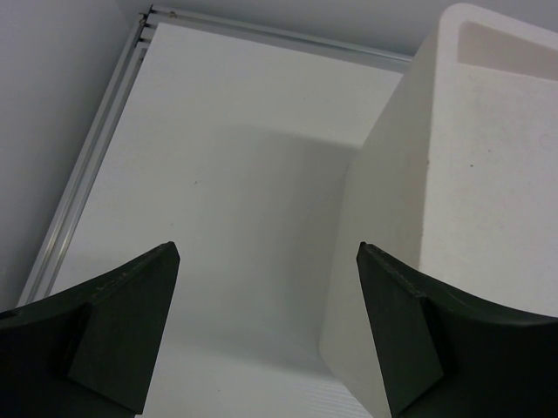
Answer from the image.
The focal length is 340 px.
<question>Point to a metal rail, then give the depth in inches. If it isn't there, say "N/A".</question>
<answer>(88, 175), 18.9 inches</answer>
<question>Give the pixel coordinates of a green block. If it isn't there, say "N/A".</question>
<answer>N/A</answer>
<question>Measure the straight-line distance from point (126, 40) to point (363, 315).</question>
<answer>Roughly 24.9 inches</answer>
